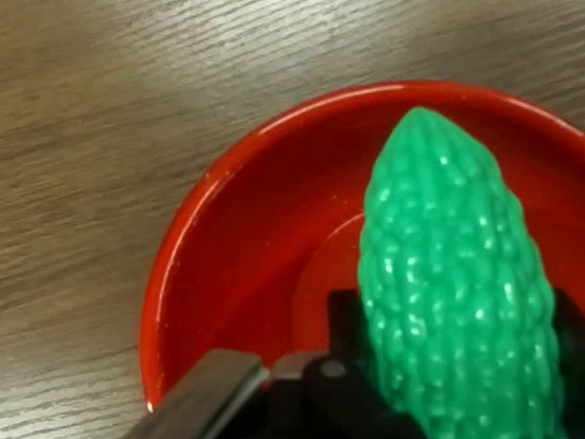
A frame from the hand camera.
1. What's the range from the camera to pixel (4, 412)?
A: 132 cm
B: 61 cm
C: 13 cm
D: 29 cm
D
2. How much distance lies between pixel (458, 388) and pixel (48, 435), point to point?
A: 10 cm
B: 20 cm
B
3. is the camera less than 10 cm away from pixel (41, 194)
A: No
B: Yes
A
